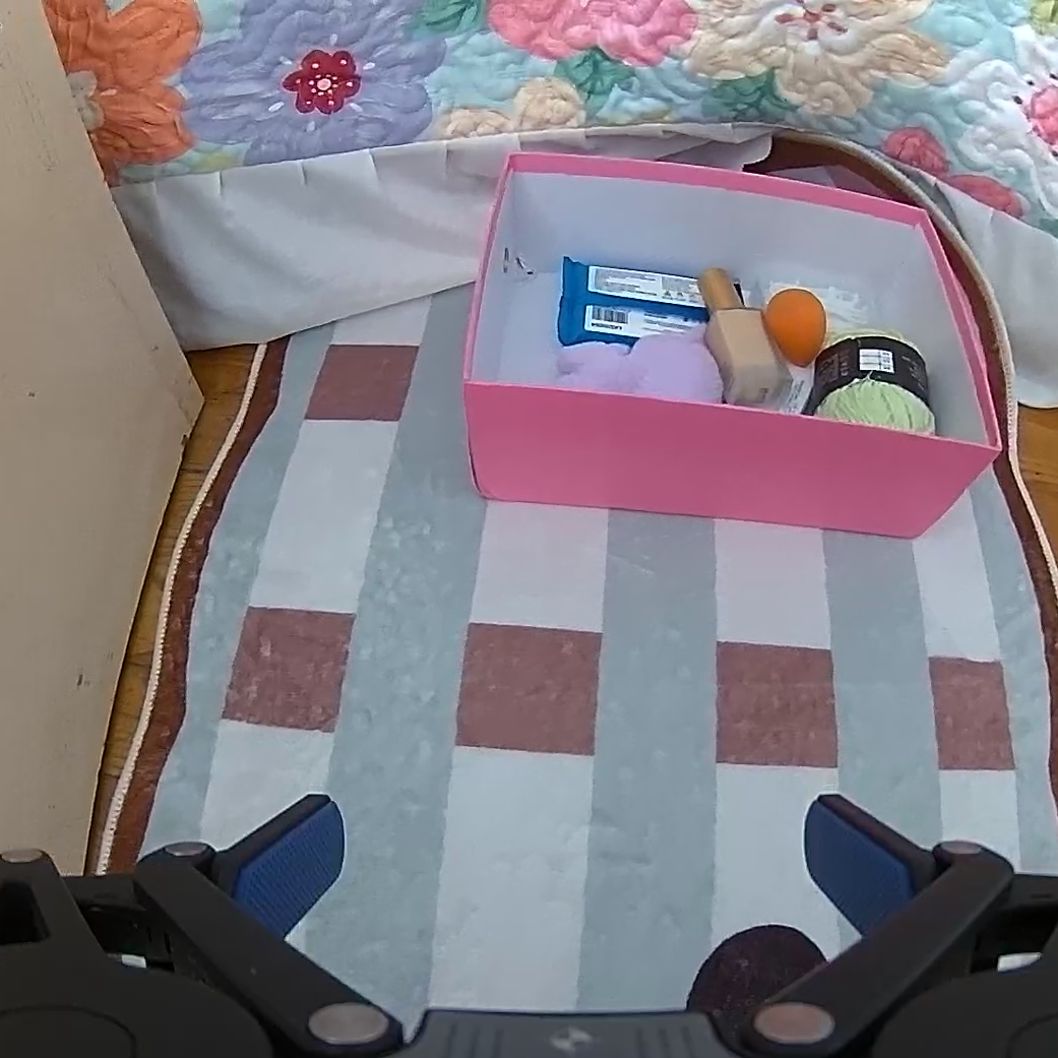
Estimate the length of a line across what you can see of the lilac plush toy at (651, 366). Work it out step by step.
Actual size: about 9.7 cm
Endpoints: (558, 366), (716, 366)
Apparent size = 716 - 558 = 158 px
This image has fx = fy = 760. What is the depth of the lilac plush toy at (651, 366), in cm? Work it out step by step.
Depth = focal length * actual size / apparent size = 760 * 9.7 / 158 = 46.7 cm
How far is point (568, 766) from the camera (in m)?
0.380
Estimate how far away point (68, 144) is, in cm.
25.8
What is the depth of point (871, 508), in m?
0.415
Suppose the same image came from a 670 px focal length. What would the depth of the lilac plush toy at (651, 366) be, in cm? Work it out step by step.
Depth = focal length * actual size / apparent size = 670 * 9.7 / 158 = 41.1 cm
